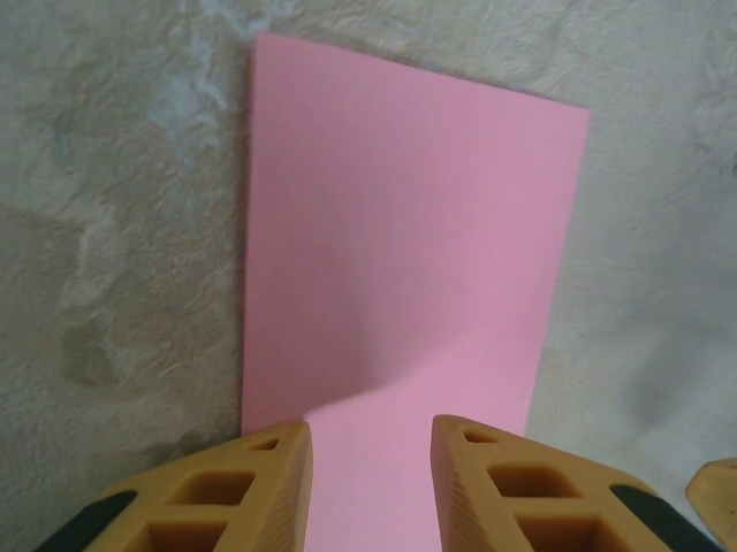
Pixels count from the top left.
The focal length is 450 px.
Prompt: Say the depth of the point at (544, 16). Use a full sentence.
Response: The camera sees the point at (544, 16) at a depth of 10.2 cm.

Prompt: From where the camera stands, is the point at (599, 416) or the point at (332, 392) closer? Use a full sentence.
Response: Of the point at (332, 392) and the point at (599, 416), the one nearer the lens is the point at (332, 392).

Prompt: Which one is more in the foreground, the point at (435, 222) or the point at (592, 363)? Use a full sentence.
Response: Between the point at (592, 363) and the point at (435, 222), the nearer to the camera turns out to be the point at (435, 222).

